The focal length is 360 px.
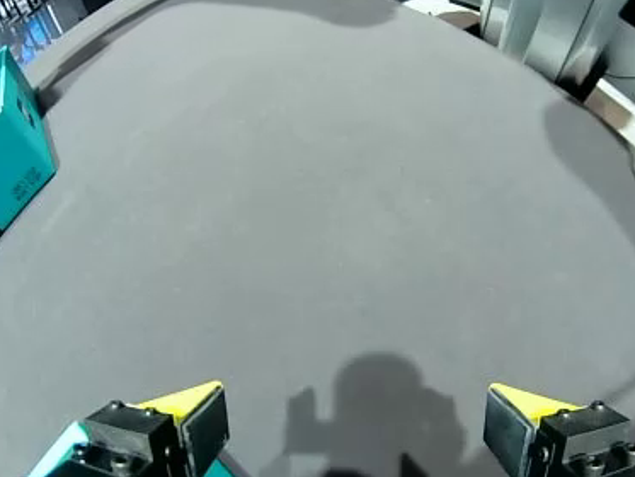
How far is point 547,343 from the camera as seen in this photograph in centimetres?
25.9

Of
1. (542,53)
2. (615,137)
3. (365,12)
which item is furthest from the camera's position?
(542,53)

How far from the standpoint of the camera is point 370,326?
11.23 inches

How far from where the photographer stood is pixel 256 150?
0.383 m

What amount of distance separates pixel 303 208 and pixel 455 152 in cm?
17.3

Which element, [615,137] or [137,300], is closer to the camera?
[137,300]

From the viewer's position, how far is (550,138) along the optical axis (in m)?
0.363

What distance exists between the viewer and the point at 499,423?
9.0 centimetres

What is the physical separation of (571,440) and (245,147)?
38.7 centimetres

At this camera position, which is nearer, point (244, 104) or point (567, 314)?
point (567, 314)

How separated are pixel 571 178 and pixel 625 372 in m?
0.226

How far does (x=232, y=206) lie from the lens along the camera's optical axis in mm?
352

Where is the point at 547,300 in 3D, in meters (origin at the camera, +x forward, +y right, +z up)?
(0.276, 0.207, -0.055)

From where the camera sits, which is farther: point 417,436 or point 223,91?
point 223,91

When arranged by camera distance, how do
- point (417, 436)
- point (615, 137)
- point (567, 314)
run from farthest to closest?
point (615, 137), point (567, 314), point (417, 436)

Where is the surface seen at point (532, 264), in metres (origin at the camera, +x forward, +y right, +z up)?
(0.294, 0.199, -0.023)

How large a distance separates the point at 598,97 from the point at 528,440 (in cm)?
103.5

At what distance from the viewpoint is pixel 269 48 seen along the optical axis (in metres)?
0.479

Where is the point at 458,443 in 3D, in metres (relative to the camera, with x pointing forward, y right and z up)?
(0.232, 0.106, -0.160)

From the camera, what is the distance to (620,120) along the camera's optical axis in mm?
662

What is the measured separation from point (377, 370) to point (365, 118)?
0.891 feet

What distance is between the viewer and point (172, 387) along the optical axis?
274mm

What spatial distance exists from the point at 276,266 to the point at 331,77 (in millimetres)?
263
